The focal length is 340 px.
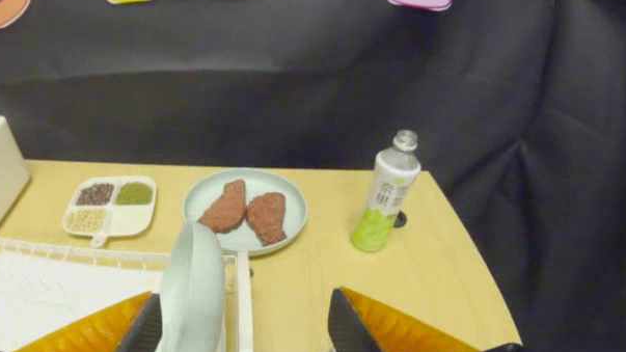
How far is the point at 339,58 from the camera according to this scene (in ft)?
2.12

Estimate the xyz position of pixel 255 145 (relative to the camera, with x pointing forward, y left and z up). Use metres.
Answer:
(0.744, 0.127, 0.078)

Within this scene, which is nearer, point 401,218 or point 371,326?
point 371,326

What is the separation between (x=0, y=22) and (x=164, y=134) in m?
0.53

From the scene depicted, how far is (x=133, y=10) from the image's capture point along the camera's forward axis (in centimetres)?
50.9

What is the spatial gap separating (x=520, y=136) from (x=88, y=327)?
1.02 metres

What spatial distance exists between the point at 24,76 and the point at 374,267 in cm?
85.3

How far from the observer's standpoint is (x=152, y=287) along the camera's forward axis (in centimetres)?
38.9

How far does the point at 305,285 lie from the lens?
449 mm

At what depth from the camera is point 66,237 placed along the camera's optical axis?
427 mm

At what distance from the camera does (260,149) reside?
751 mm

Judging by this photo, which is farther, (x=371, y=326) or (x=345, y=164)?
(x=345, y=164)

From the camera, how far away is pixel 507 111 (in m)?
0.77

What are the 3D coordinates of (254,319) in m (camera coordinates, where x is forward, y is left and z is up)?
(0.387, 0.066, -0.210)

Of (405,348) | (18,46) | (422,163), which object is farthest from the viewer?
(422,163)

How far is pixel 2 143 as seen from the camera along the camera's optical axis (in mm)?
404

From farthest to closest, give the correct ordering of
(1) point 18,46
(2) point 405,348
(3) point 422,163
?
(3) point 422,163 > (1) point 18,46 > (2) point 405,348

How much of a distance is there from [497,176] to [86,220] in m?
1.02

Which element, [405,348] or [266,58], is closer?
[405,348]

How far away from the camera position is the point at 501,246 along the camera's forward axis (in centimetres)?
88.1

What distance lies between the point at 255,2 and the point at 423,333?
2.112 ft

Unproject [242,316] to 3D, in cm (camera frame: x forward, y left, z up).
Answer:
(28.7, 6.1, -15.3)

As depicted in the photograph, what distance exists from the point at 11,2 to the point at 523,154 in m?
1.35
